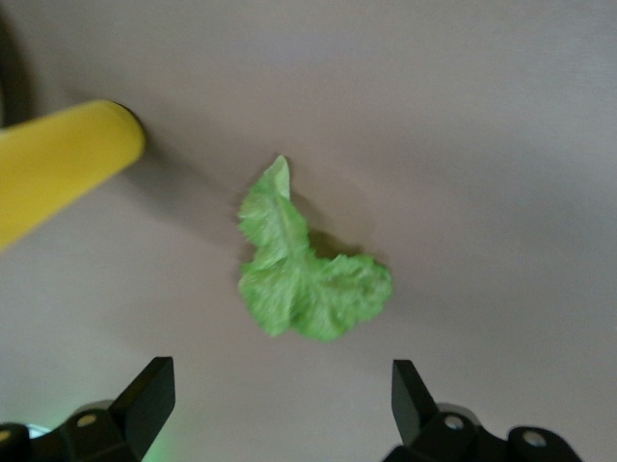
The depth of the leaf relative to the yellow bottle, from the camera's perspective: farther.
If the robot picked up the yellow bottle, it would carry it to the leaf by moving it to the right in the frame.
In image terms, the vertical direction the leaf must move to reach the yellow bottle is up.
